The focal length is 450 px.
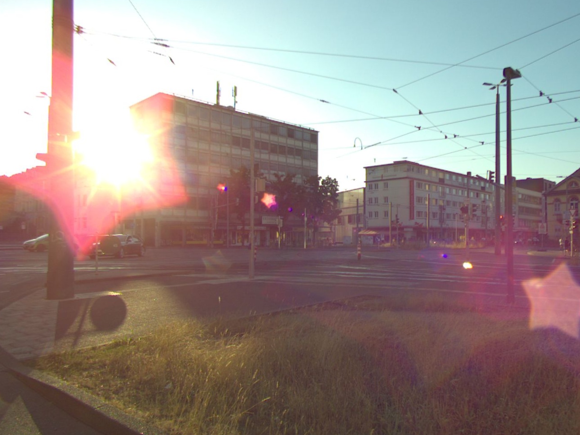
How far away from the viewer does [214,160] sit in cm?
6516

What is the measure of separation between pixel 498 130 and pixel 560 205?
44455 millimetres

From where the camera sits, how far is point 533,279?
13.5m

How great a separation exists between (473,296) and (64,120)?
9571 mm

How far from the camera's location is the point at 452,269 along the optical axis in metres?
18.4

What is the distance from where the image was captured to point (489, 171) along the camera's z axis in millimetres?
30236

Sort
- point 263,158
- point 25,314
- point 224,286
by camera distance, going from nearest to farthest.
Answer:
1. point 25,314
2. point 224,286
3. point 263,158

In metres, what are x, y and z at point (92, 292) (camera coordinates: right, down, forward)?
(-4.83, 1.78, 11.49)

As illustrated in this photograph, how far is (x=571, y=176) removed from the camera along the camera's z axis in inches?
2716

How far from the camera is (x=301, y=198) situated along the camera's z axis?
66747mm

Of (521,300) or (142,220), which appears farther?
(142,220)

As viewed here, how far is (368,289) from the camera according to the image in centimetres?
1106

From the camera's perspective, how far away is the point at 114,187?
8078 centimetres

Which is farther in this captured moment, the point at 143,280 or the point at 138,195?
the point at 138,195

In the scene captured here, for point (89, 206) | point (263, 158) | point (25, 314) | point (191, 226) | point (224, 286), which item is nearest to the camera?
point (25, 314)

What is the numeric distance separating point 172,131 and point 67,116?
173 feet

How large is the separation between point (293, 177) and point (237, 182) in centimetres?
990

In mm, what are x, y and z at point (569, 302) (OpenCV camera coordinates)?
(5546, 1645, 8431)

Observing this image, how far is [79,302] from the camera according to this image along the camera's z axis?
9582 mm

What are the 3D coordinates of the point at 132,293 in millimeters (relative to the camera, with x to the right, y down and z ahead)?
(-3641, 1711, 10769)

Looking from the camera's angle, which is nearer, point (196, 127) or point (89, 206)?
point (196, 127)

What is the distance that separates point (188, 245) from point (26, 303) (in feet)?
174

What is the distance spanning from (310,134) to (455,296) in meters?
70.6
